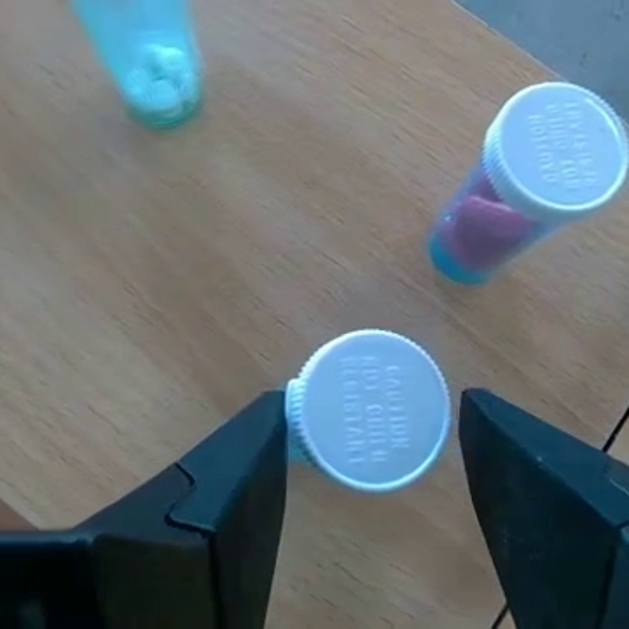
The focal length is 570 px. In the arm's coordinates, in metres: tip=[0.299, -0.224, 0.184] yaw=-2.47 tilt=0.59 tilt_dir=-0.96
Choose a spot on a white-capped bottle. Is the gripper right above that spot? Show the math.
White-capped bottle: at (369, 407)
Where the gripper would land: (383, 411)
Offset right in the picture ≈ -0.004 m
Offset up in the picture ≈ 0.000 m
Picture right, in the arm's axes = (cos(yaw), sin(yaw)) = (cos(-2.47), sin(-2.47)) = (-0.783, -0.622)
Picture up, in the arm's axes = (-sin(yaw), cos(yaw)) = (0.622, -0.783)
Move = offset right × picture right + offset up × picture up = -0.004 × (-0.783, -0.622) + 0.000 × (0.622, -0.783) = (0.003, 0.002) m
New position = tip + move = (0.299, -0.224) + (0.003, 0.002) = (0.302, -0.222) m
Length of the move = √(0.003² + 0.002²) = 0.004 m
Lined up (within 0.02 m)? 0.004 < 0.02, so yes
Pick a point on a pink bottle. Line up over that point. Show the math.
Pink bottle: at (526, 184)
Where the gripper would land: (383, 411)
Offset right in the picture ≈ 0.025 m
Offset up in the picture ≈ 0.040 m
Picture right, in the arm's axes = (cos(yaw), sin(yaw)) = (cos(-2.47), sin(-2.47)) = (-0.783, -0.622)
Picture up, in the arm's axes = (-sin(yaw), cos(yaw)) = (0.622, -0.783)
Move = offset right × picture right + offset up × picture up = 0.025 × (-0.783, -0.622) + 0.040 × (0.622, -0.783) = (0.005, -0.047) m
New position = tip + move = (0.299, -0.224) + (0.005, -0.047) = (0.304, -0.271) m
Length of the move = √(0.005² + (-0.047)²) = 0.047 m
Already lined up (within 0.02 m)? 0.047 ≥ 0.02, so no
